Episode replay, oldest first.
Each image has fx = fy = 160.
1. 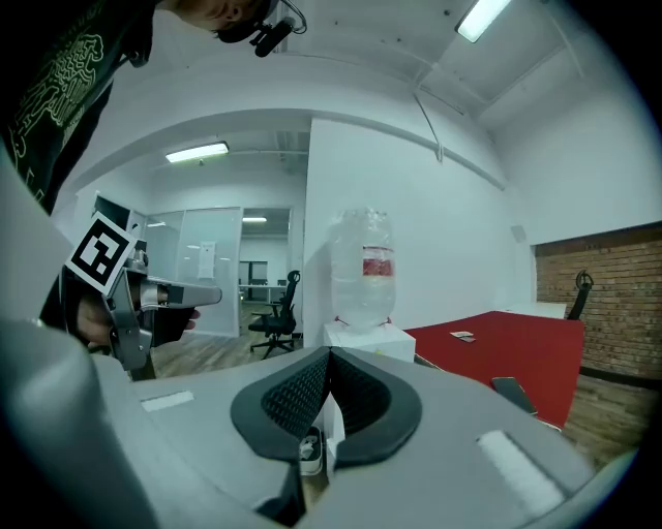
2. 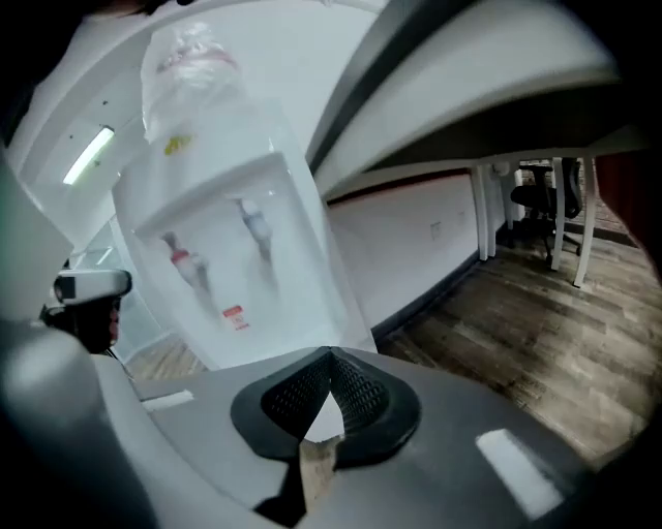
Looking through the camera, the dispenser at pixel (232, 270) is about 213 millimeters away.
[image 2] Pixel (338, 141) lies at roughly 168 millimeters from the camera.
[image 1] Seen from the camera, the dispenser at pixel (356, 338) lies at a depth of 483 millimeters.
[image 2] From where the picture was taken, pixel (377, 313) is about 679 millimeters away.
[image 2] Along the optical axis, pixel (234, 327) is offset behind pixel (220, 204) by 45 millimeters.
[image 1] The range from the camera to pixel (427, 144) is 915 millimeters.
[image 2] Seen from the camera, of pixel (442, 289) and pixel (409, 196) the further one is pixel (442, 289).
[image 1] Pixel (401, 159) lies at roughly 874 millimeters from the camera.
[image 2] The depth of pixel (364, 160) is 158 millimeters.
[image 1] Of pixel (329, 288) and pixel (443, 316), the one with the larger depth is pixel (443, 316).
